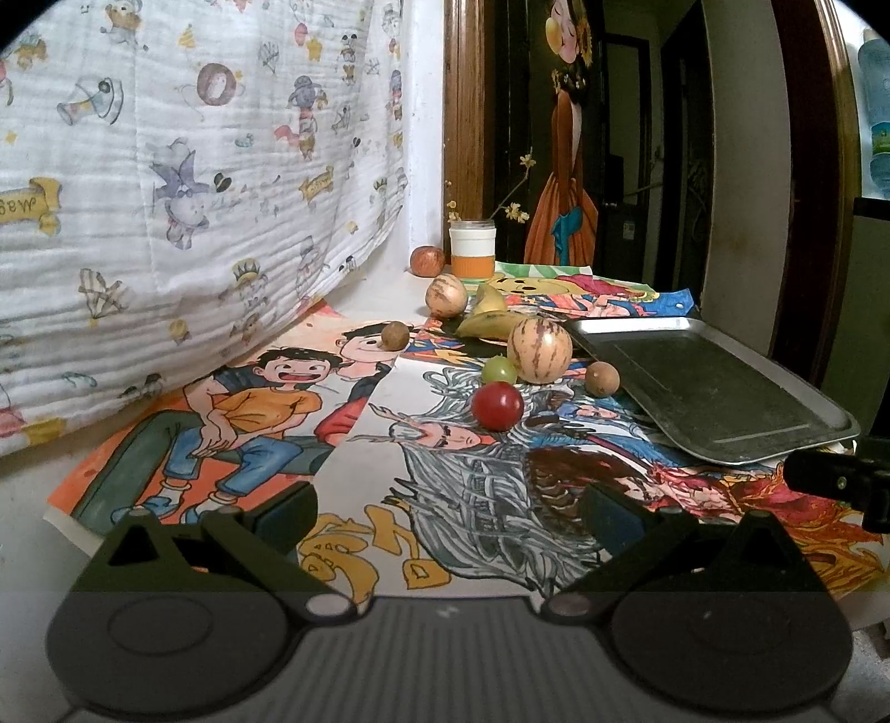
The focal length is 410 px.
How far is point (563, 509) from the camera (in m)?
0.177
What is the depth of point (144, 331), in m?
0.203
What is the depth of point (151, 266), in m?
0.196
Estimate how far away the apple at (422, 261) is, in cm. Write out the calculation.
Actual size ≈ 6.6 cm
Edges: (409, 261), (445, 261)
Apparent size = 445 − 409 = 36 px
Depth = focal length × actual size / apparent size = 410 × 6.6 / 36 = 75.2 cm
